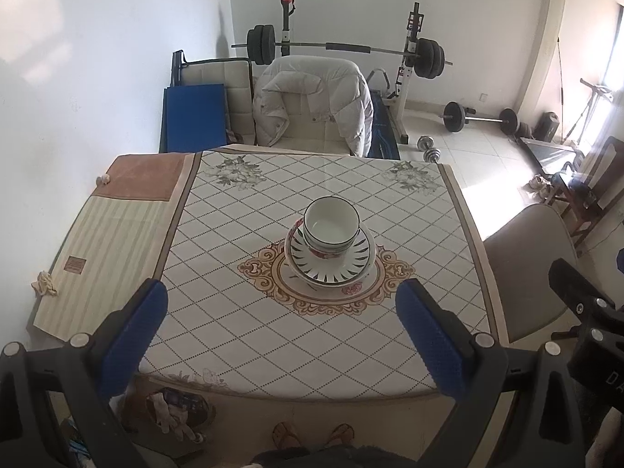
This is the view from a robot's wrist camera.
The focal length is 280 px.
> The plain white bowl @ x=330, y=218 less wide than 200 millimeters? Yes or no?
Yes.
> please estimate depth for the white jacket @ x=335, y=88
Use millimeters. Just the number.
1194
